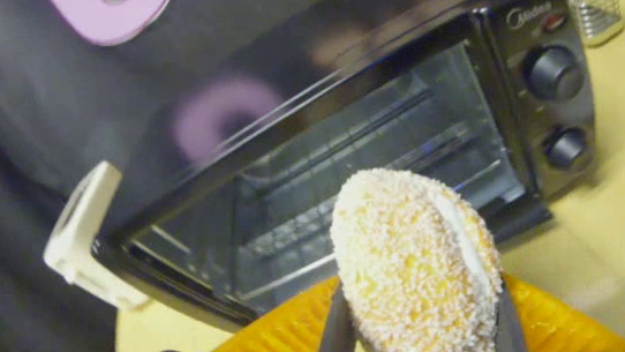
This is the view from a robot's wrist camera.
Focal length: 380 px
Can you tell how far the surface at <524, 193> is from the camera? About 0.24 meters
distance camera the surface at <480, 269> About 0.11 meters
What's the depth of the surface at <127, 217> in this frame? About 0.21 meters
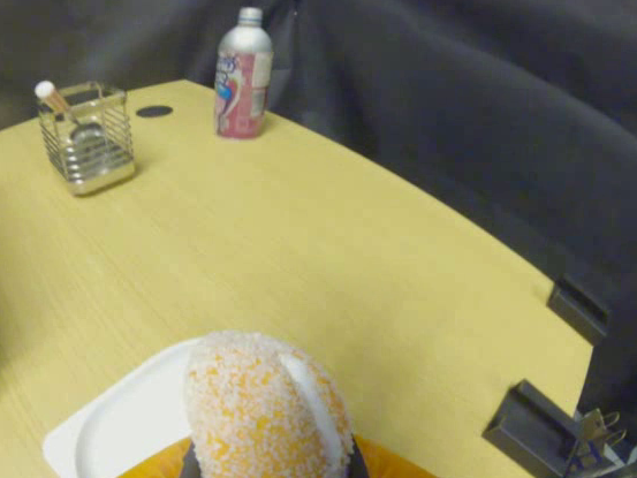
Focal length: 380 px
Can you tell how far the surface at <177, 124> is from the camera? About 0.47 meters
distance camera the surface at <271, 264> About 0.29 meters
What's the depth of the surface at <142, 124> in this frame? About 0.46 meters
